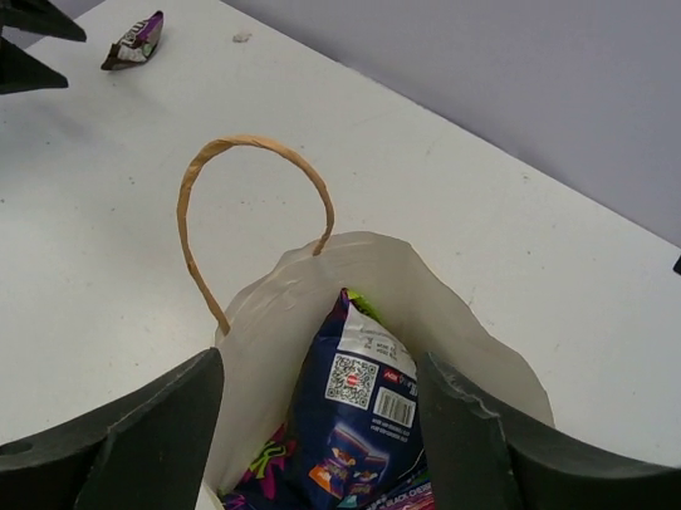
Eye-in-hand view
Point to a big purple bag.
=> (352, 416)
